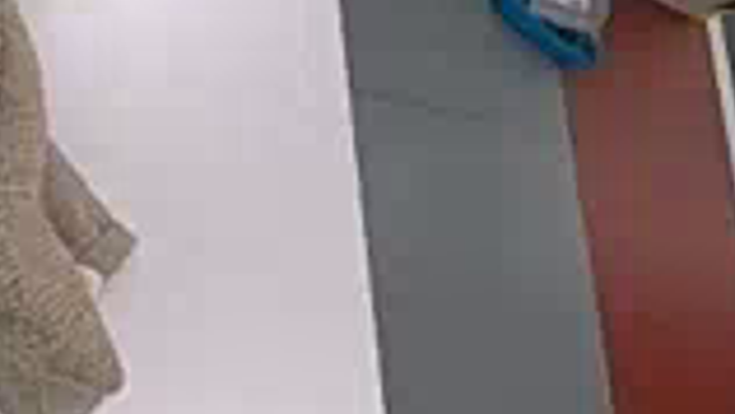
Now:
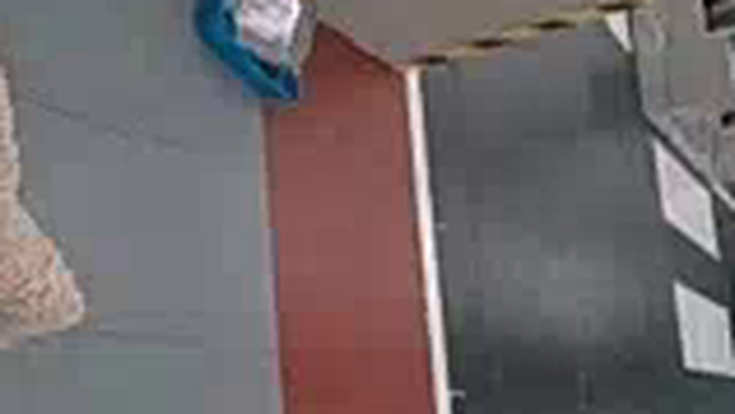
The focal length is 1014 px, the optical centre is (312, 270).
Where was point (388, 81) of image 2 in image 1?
[689, 33]
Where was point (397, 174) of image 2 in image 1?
[708, 130]
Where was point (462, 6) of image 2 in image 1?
out of view
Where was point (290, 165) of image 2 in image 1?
[596, 132]
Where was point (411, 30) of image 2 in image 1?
out of view
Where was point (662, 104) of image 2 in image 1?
out of view
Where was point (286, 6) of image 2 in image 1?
out of view
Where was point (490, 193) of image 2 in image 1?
out of view
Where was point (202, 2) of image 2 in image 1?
out of view
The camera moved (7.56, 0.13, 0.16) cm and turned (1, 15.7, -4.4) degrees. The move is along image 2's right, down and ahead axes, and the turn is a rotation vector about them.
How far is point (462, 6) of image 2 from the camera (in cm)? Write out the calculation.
In image 1: out of view, so can't triangulate
Depth ≈ 272.5 cm
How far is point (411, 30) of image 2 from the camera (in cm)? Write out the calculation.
In image 1: out of view, so can't triangulate
Depth ≈ 286.4 cm
